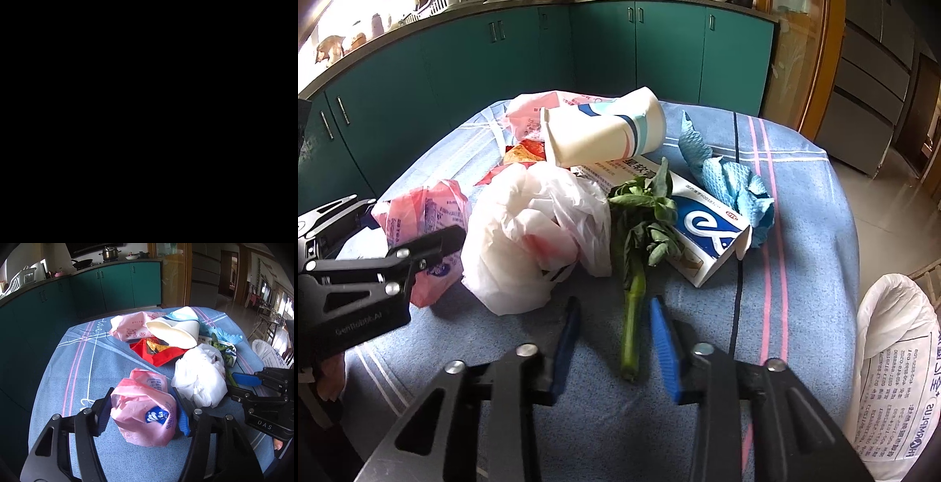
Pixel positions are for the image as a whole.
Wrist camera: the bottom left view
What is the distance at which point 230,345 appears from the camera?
0.566 ft

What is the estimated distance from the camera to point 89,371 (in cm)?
18.6

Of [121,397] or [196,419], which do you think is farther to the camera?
[121,397]

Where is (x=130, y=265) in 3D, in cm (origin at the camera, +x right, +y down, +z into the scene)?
(-15.3, -126.8, 108.2)

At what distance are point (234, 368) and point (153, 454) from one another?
0.668 feet

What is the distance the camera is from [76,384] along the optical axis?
16.7 cm

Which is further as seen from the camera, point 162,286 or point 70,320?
point 162,286

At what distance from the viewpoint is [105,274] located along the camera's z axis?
110.0 cm

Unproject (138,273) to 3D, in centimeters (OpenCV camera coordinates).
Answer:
(-4.6, -119.7, 119.3)

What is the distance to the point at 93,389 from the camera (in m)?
0.160

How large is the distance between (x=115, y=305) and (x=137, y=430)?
167.6 centimetres

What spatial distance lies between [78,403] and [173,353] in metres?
0.158

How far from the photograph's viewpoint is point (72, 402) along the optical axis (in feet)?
0.470

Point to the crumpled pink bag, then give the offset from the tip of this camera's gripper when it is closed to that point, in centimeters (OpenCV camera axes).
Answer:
(145,414), offset (0.2, 0.6, -4.9)

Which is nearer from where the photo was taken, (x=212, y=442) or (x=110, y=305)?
(x=212, y=442)

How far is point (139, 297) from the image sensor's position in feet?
4.795

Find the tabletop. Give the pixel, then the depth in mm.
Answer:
(77, 375), 180 mm

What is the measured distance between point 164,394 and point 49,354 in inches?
37.49

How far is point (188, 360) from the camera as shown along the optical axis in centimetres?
12.2
